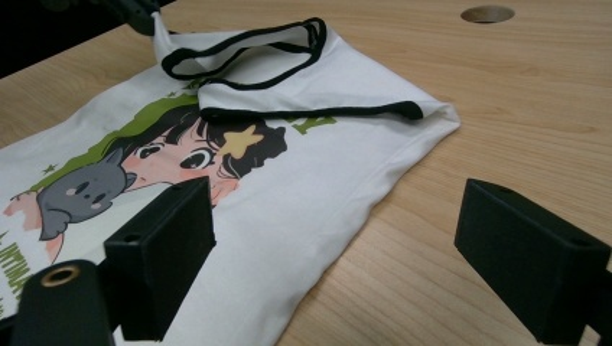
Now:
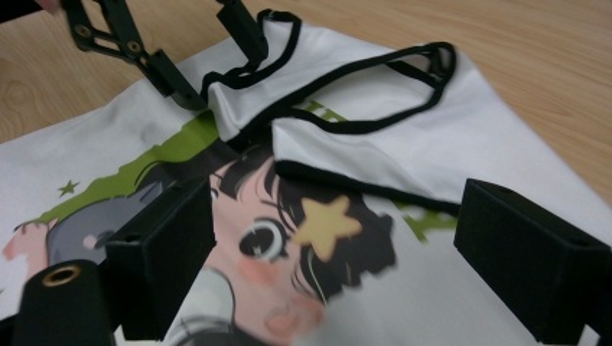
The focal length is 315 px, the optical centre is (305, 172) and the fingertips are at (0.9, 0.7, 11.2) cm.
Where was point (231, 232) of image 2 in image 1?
[175, 160]
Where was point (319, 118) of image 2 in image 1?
[230, 82]
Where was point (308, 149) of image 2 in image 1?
[222, 101]
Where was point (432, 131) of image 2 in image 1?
[311, 77]
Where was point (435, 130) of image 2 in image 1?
[313, 75]
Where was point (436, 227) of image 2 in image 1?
[315, 125]
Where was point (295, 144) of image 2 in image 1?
[212, 99]
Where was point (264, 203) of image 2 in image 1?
[197, 141]
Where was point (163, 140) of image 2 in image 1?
[121, 126]
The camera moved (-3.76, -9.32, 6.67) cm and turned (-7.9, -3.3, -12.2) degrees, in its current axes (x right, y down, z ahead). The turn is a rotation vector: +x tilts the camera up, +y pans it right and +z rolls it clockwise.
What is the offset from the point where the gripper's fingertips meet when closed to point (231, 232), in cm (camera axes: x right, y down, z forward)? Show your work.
Match in image 1: (175, 160)
Lens distortion: small
With the camera's turn undone = (175, 160) rotated by (7.9, 3.3, 12.2) degrees = (203, 92)
Shift in y = 92 - 232 = -140 px
Pixels from centre = 92 - 172 = -80 px
Depth = (focal length * move down - pixels from centre * move ahead) / shift = (315 * (-9.32) - (-80) * 6.67) / (-140) = (-2935.8 - (-533.6)) / (-140) = -2402.2 / (-140) = 17.2 cm
Right of the camera = (x - centre x) * depth / focal length = (231 - 305) * 17.2 / 315 = -4.0 cm
Down from the camera = (y - centre y) * depth / focal length = (232 - 172) * 17.2 / 315 = 3.3 cm
Offset = (right, down, depth) - fingertips = (-4.0, 3.3, 17.2) - (0.9, 0.7, 11.2) = (-4.9, 2.6, 6.0) cm
Would closing now pinch that exact spot? no
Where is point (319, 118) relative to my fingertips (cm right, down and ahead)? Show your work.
Match in image 1: (230, 82)
Lens distortion: small
With the camera's turn undone = (230, 82) rotated by (7.9, 3.3, 12.2) degrees = (272, 21)
Shift in y = 21 - 118 = -97 px
Pixels from centre = 21 - 172 = -151 px
Depth = (focal length * move down - pixels from centre * move ahead) / shift = (315 * (-9.32) - (-151) * 6.67) / (-97) = (-2935.8 - (-1007.17)) / (-97) = -1928.63 / (-97) = 19.9 cm
Right of the camera = (x - centre x) * depth / focal length = (319 - 305) * 19.9 / 315 = 0.9 cm
Down from the camera = (y - centre y) * depth / focal length = (118 - 172) * 19.9 / 315 = -3.4 cm
Offset = (right, down, depth) - fingertips = (0.9, -3.4, 19.9) - (0.9, 0.7, 11.2) = (0.0, -4.1, 8.7) cm
Would closing now pinch that exact spot? no
